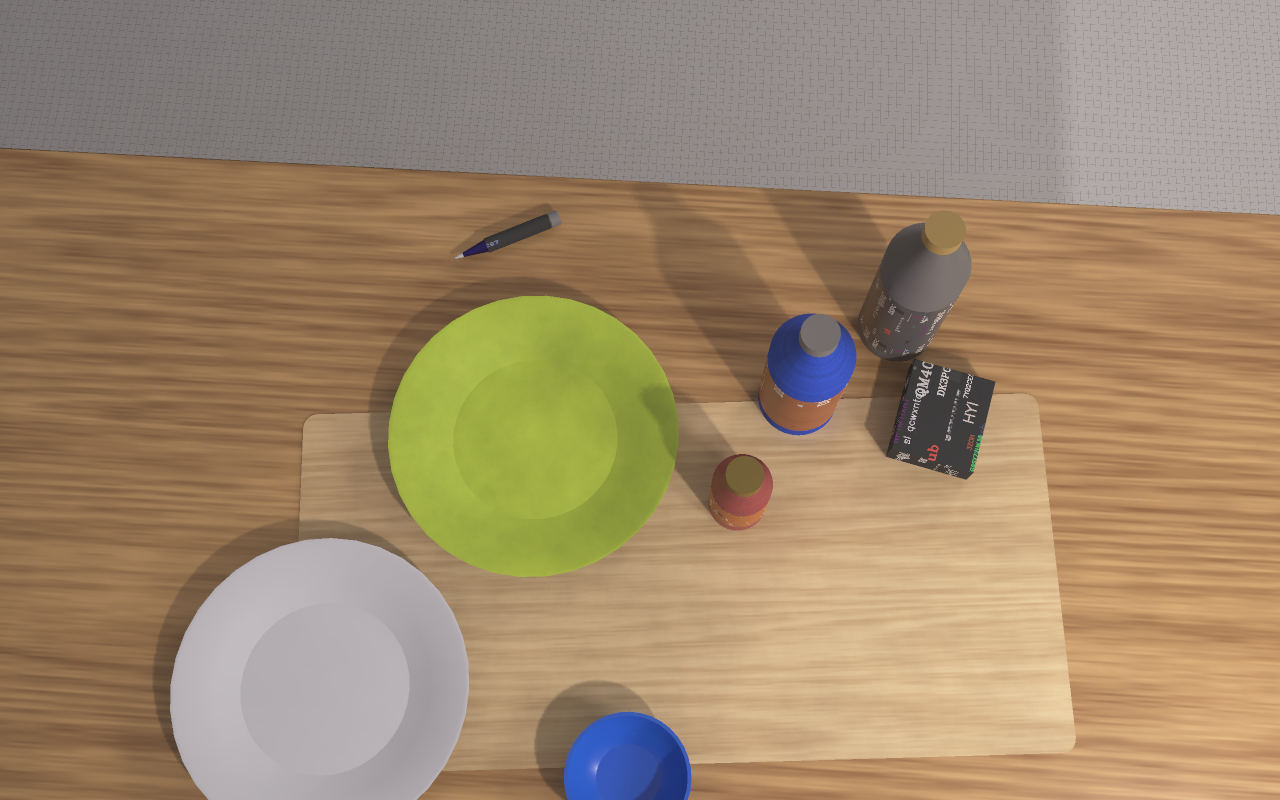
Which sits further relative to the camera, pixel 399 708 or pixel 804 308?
pixel 804 308

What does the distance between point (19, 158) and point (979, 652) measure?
96.0 cm

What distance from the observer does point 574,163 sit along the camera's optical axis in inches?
86.56

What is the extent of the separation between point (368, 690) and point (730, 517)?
0.327 metres

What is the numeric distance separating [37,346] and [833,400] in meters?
0.696

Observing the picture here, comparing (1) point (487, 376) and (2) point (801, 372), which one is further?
(1) point (487, 376)

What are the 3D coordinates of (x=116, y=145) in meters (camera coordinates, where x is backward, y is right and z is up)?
(-2.215, -0.848, 0.412)

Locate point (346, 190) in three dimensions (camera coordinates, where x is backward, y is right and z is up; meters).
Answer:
(-1.243, -0.267, 0.190)

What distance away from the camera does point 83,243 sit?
1231 mm

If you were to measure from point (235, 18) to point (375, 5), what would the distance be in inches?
9.20

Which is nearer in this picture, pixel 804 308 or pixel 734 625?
pixel 734 625

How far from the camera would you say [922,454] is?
3.735ft

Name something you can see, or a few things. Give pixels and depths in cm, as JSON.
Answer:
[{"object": "marker", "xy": [514, 234], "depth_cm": 121.5}, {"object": "plate", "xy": [320, 678], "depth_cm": 111.7}]

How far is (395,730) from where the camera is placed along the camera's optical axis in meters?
1.105

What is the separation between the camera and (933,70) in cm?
223.9

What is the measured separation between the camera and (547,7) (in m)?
2.278

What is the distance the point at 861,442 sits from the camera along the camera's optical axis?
1172 millimetres

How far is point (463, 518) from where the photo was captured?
1.145 meters
